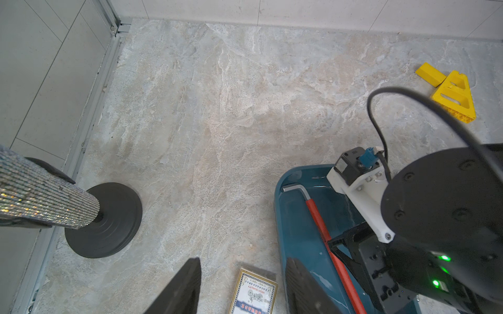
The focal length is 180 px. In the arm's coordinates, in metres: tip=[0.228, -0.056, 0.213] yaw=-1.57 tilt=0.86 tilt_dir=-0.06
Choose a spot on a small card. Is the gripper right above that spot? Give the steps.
Small card: at (255, 289)
Going straight down, the gripper lands at: (236, 247)
Error right in the picture ~ 0.028 m
Error up in the picture ~ -0.051 m
Picture right, in the arm's axes = (cos(yaw), sin(yaw)) = (cos(-1.57), sin(-1.57)) = (0.001, -1.000)
Picture up, in the arm's axes = (-sin(yaw), cos(yaw)) = (1.000, 0.001)
Move = error right * picture right + error up * picture up = 0.028 * (0.001, -1.000) + (-0.051) * (1.000, 0.001) = (-0.051, -0.028) m
Target = tip + move = (0.228, -0.056) + (-0.051, -0.028) = (0.177, -0.084) m
Length of the move = sqrt((-0.051)**2 + (-0.028)**2) = 0.058 m
Lined up (within 0.02 m)? 0.058 >= 0.02, so no
